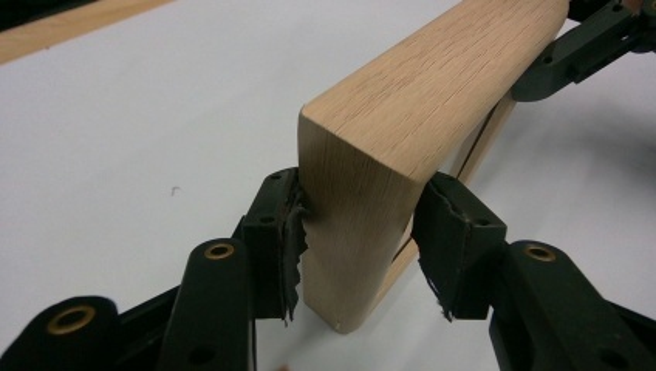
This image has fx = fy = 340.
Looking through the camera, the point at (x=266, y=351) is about 15.4 cm away.
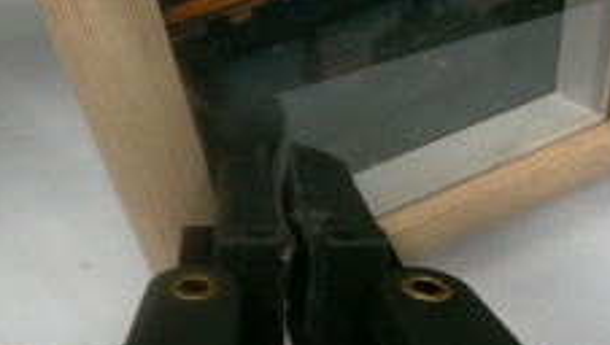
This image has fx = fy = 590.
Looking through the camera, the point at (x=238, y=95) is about 9.4 cm away.
